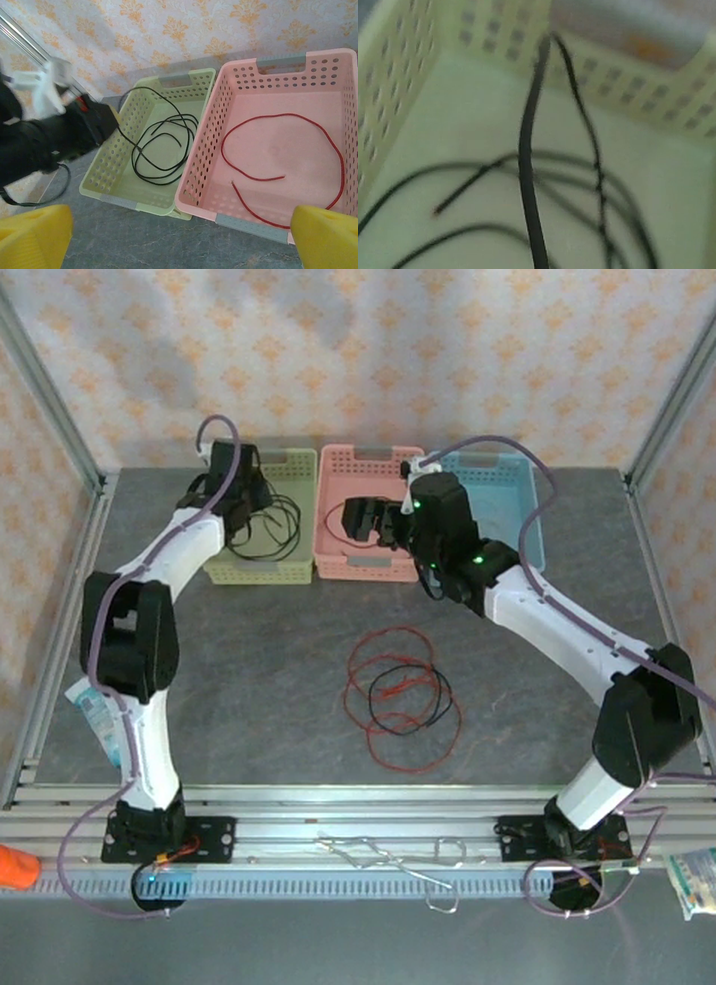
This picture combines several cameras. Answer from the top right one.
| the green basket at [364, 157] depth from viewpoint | 8 in |
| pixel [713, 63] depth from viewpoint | 9 in |
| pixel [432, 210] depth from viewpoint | 9 in |
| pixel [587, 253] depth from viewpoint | 10 in |
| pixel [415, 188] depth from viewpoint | 9 in |
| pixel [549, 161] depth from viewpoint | 10 in |
